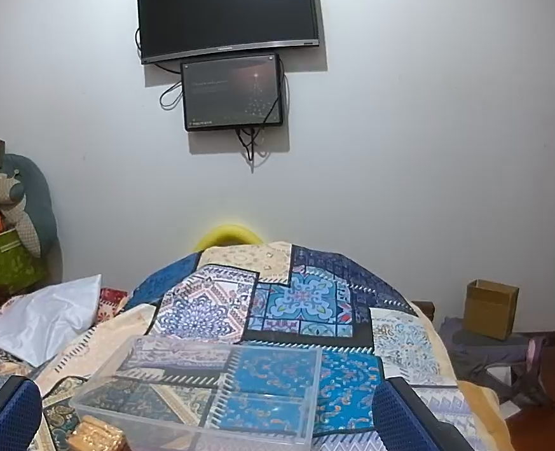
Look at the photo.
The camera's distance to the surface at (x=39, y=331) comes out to ninety-two centimetres.
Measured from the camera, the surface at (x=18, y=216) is one hundred fifty-three centimetres away.
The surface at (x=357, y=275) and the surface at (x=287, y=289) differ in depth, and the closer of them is the surface at (x=287, y=289).
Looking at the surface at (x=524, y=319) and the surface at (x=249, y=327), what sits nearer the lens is the surface at (x=249, y=327).
